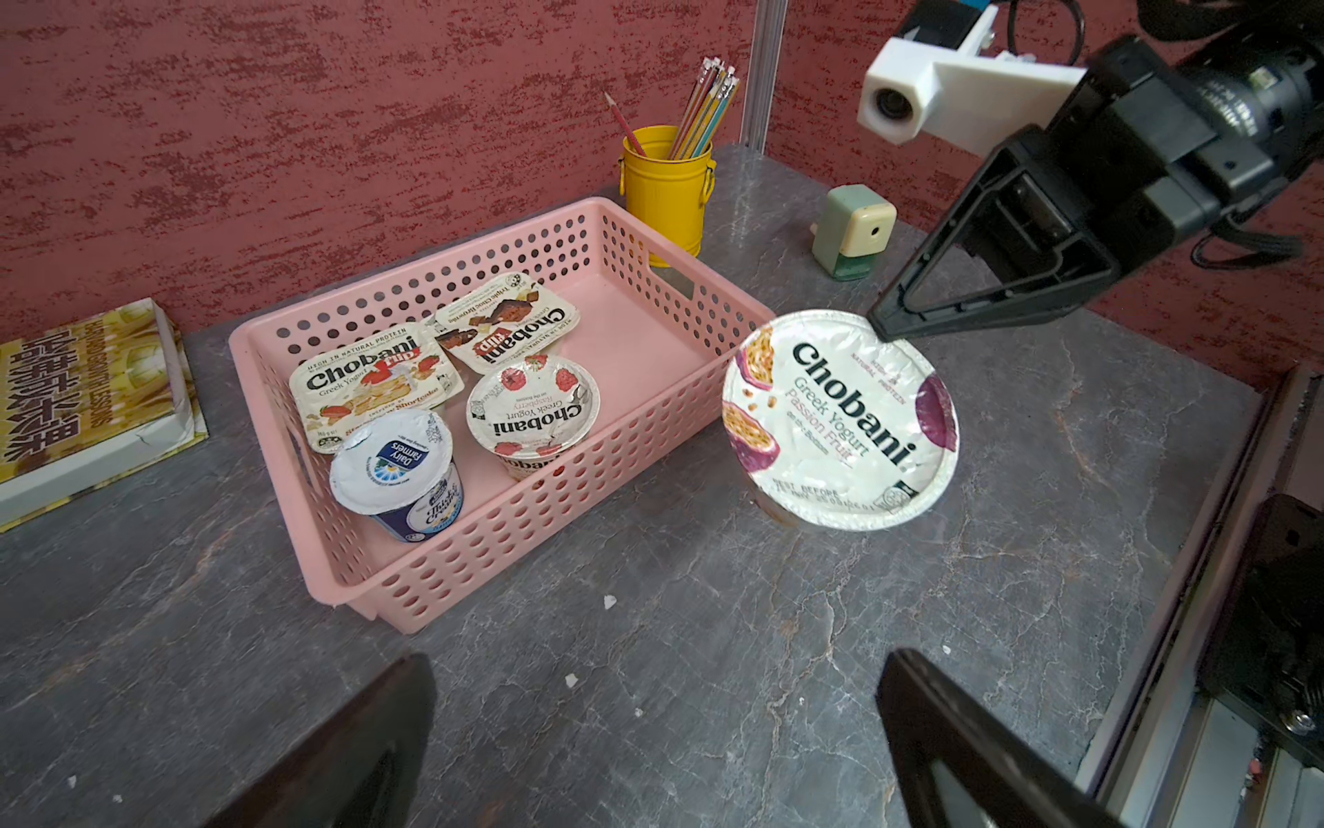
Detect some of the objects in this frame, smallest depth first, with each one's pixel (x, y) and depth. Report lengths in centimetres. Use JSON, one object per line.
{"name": "rectangular yogurt package", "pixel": [335, 392], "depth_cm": 36.1}
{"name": "rectangular yogurt package", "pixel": [512, 317], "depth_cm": 42.5}
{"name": "pink plastic basket", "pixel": [657, 330], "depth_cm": 48.0}
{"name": "green pencil sharpener", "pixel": [855, 224], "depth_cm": 49.5}
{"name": "yellow metal bucket", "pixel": [671, 197], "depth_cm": 49.8}

